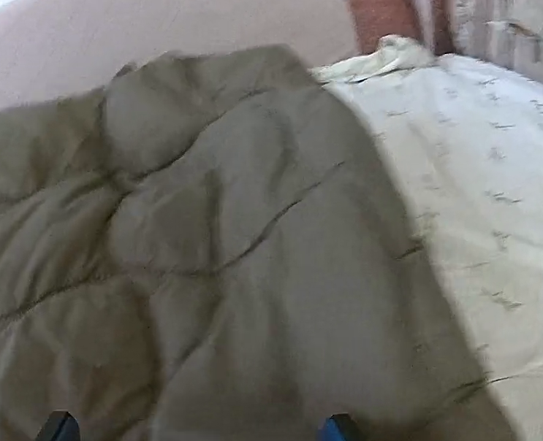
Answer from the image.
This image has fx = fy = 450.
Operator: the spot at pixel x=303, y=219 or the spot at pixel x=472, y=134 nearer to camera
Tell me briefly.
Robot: The spot at pixel x=303, y=219 is closer to the camera.
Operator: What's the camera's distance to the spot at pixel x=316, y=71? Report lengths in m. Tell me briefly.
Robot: 0.491 m, roughly.
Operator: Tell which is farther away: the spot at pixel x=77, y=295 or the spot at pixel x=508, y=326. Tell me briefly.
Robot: Looks like the spot at pixel x=508, y=326.
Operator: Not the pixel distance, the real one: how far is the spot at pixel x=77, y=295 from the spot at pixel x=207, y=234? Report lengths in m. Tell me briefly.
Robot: It's about 0.059 m.
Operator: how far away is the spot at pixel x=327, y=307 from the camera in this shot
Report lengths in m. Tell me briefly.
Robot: I'd estimate 0.146 m.
